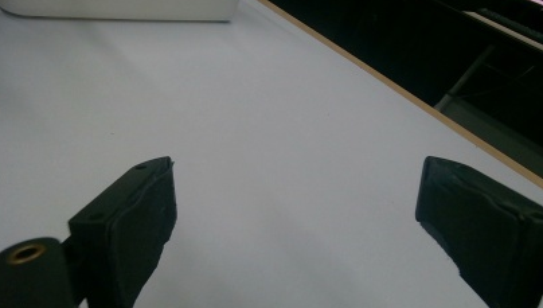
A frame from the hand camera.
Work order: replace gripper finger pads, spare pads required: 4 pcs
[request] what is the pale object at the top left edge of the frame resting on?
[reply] It's resting on the white tabletop.
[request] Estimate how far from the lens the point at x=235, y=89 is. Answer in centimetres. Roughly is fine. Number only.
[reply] 30
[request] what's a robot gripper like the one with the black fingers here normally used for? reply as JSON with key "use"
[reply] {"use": "grasping and holding objects"}
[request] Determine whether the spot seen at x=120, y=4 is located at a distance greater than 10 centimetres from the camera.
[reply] Yes
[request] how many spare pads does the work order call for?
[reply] The work order calls for 4 pcs.
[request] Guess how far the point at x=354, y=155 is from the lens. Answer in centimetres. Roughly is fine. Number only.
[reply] 28
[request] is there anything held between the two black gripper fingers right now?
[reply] No, there's nothing held between the fingers.
